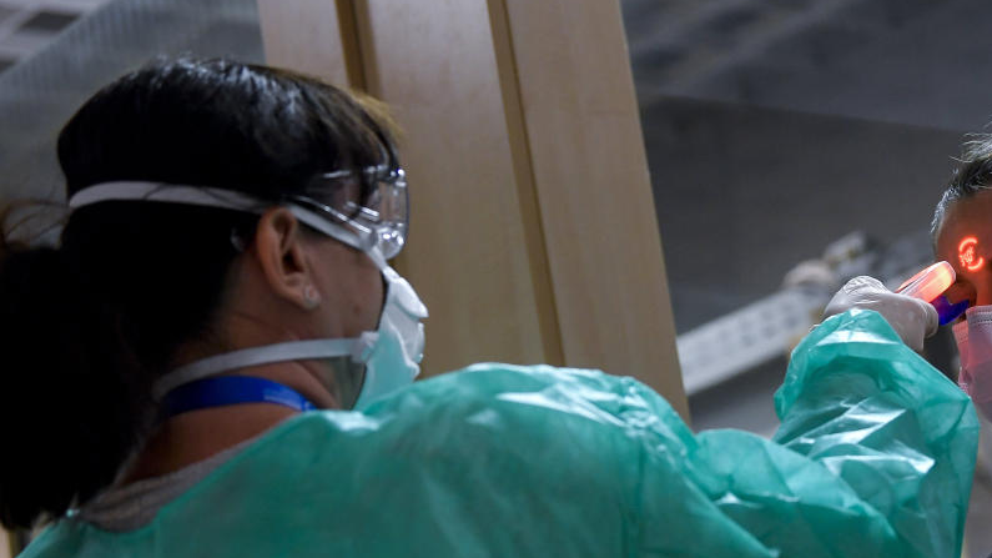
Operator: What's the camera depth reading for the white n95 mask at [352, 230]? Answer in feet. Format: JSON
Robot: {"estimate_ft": 4.5}
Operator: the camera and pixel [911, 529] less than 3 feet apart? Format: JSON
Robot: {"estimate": false}
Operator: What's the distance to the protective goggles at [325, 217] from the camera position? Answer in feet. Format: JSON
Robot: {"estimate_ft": 4.4}
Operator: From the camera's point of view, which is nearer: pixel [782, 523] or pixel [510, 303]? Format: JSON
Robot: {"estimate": "pixel [782, 523]"}
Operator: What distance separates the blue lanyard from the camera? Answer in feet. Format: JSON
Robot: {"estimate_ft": 4.2}
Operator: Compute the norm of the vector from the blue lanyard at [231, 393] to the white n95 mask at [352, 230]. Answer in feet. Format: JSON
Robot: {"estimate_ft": 0.4}
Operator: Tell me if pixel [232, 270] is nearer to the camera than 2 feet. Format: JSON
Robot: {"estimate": false}
